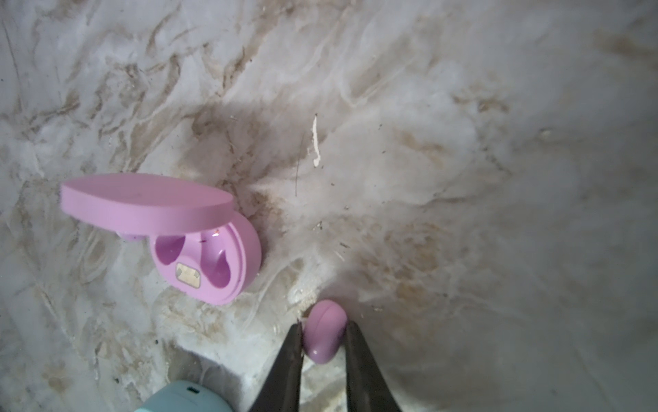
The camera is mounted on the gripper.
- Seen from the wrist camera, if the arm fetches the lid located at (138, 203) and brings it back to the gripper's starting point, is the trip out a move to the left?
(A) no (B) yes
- B
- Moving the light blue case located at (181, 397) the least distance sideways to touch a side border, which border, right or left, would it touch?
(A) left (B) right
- A
